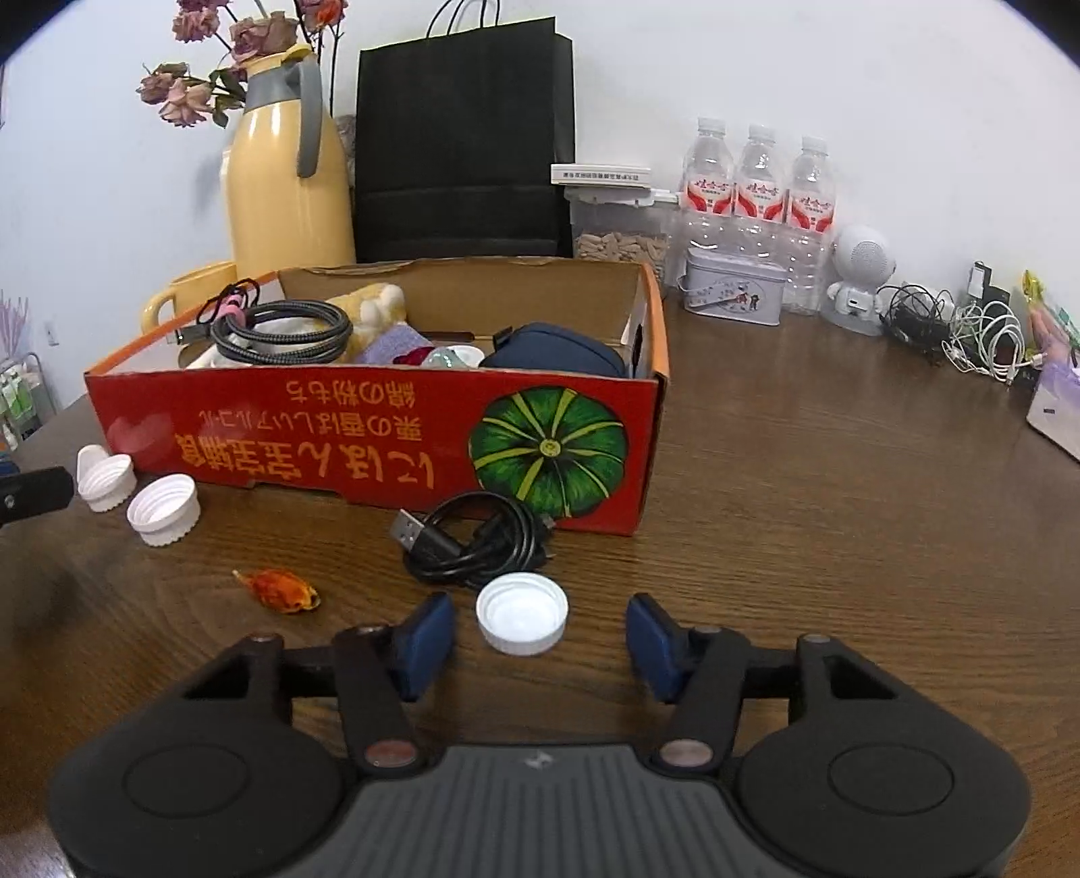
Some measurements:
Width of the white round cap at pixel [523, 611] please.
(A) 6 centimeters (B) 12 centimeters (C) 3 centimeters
(C) 3 centimeters
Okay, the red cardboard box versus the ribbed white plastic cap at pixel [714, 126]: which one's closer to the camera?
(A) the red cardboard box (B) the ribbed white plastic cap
(A) the red cardboard box
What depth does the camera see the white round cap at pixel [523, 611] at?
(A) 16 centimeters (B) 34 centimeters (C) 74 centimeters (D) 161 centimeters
(A) 16 centimeters
